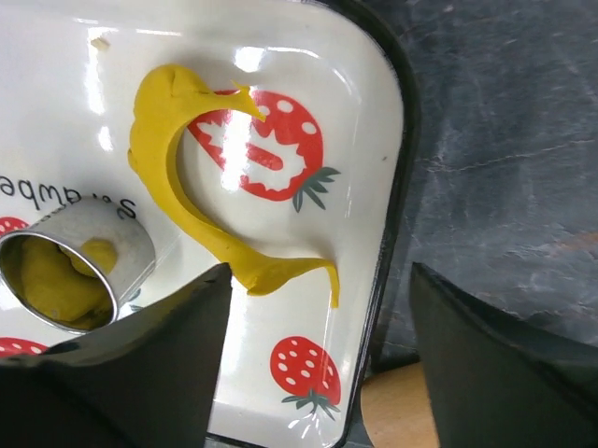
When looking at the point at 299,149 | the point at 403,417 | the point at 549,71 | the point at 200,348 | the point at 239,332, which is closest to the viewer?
the point at 200,348

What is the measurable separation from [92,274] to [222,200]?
8.8 cm

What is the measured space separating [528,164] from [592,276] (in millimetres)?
62

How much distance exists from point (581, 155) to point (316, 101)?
101 millimetres

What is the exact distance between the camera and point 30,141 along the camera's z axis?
19.7 cm

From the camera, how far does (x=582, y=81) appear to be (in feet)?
0.426

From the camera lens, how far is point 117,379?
0.068 m

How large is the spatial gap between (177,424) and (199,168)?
0.114 meters

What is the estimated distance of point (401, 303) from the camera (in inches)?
7.71

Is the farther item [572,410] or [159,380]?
[159,380]

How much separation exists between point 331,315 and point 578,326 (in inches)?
4.62

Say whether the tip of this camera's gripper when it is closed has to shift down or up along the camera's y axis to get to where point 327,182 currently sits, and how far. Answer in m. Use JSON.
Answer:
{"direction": "up", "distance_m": 0.035}

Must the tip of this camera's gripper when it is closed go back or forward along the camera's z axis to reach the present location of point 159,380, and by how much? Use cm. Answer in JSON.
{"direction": "back", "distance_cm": 6.5}

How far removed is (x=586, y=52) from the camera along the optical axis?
0.412ft

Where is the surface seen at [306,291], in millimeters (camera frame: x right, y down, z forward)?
(4, 34, 204)

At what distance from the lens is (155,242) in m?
0.211

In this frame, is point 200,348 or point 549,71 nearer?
point 200,348

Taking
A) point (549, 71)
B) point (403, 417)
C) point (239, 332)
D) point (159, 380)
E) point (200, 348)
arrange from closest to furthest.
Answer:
1. point (159, 380)
2. point (200, 348)
3. point (549, 71)
4. point (403, 417)
5. point (239, 332)

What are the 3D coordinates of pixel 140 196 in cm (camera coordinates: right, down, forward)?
(-7.5, -1.3, 19.8)

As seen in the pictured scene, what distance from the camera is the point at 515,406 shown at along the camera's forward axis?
0.065 meters

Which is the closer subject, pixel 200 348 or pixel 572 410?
pixel 572 410

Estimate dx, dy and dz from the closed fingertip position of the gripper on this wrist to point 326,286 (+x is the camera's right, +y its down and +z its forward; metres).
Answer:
(0.006, 0.013, 0.051)

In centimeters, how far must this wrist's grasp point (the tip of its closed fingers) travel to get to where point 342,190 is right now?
4.0

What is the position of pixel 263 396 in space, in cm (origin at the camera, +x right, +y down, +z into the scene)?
(-2.3, 11.0, 25.8)

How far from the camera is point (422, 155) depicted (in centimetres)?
15.6

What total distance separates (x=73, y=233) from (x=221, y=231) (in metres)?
0.065

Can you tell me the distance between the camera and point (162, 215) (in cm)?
20.1
